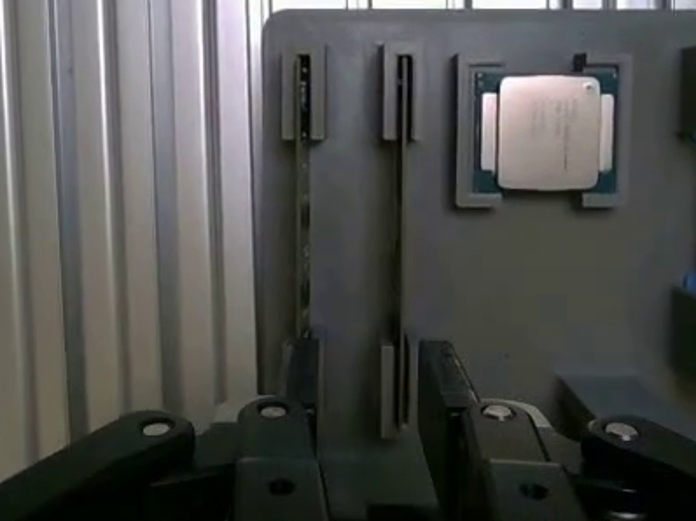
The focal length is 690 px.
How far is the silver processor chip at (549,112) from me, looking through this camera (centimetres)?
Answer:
25.1
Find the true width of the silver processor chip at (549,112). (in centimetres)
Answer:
3.9
